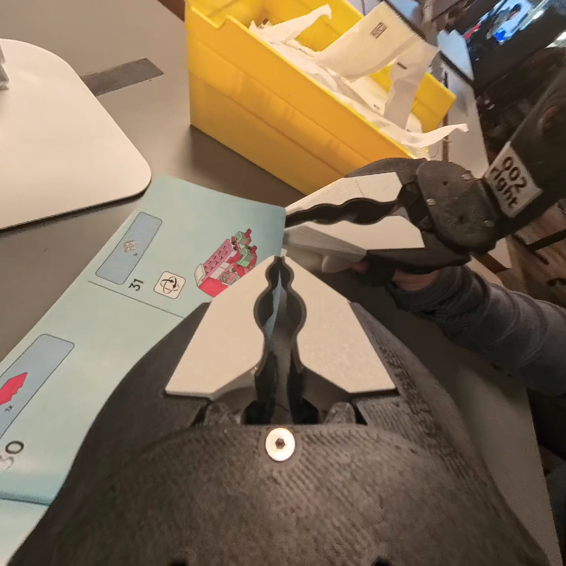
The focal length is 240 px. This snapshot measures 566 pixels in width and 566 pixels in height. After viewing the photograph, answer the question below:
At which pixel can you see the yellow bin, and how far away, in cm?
(275, 116), 20.8 cm

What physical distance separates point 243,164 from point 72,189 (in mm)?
150

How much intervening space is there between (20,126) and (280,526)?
0.879ft

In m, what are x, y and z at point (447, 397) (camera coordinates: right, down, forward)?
(0.044, 0.031, 0.063)

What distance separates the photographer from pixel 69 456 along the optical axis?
111 mm

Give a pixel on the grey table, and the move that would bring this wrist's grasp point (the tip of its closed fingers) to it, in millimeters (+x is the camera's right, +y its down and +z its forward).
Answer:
[153,128], offset (-121, -128, 69)

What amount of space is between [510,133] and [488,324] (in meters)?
4.533

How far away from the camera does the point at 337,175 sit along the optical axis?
0.239 m

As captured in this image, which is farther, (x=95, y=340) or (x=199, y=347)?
(x=95, y=340)

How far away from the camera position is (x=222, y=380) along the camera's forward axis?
0.067 m

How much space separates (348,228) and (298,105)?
0.396 ft

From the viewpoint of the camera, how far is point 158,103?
238 millimetres

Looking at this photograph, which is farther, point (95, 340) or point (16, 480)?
point (95, 340)

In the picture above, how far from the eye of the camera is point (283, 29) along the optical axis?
0.255 m

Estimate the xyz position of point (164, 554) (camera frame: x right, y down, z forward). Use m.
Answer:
(-0.018, 0.043, 0.037)

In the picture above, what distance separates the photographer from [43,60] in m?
0.196

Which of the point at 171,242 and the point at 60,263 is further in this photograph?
the point at 171,242

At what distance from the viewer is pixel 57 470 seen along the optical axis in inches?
4.22

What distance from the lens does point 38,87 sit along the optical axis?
0.604 ft
